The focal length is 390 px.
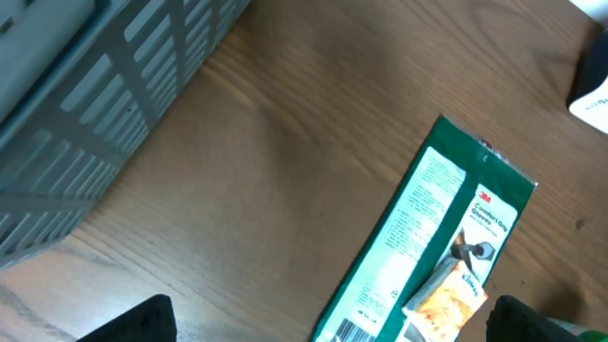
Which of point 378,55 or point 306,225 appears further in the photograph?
point 378,55

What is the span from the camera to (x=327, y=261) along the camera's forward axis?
0.38 meters

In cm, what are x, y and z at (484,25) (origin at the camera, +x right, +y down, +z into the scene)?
(21.7, -17.4, 45.2)

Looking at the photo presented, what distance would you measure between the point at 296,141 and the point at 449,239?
0.19 metres

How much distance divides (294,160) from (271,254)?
9.2 centimetres

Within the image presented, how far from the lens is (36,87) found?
0.416ft

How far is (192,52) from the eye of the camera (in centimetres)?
26.7

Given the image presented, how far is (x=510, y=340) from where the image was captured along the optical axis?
3.16 inches

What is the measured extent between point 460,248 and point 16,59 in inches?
15.18

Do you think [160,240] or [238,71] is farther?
[238,71]

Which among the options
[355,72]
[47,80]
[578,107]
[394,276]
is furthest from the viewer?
[578,107]

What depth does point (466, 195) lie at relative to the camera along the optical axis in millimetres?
403

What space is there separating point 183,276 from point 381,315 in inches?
7.32

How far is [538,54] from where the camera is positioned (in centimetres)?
46.3

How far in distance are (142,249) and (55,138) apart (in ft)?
0.68

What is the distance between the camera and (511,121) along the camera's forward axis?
1.448 feet

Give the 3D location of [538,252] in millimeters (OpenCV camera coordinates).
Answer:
(271, 95, 426)

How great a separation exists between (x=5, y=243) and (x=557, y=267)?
0.50m

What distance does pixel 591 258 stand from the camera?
440 millimetres

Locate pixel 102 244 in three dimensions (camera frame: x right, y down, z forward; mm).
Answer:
(-170, 62, 339)

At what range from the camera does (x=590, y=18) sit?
0.49 m

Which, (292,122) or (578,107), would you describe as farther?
(578,107)

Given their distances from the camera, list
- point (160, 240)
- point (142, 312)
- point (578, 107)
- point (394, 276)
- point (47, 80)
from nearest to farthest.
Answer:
point (142, 312) < point (47, 80) < point (160, 240) < point (394, 276) < point (578, 107)
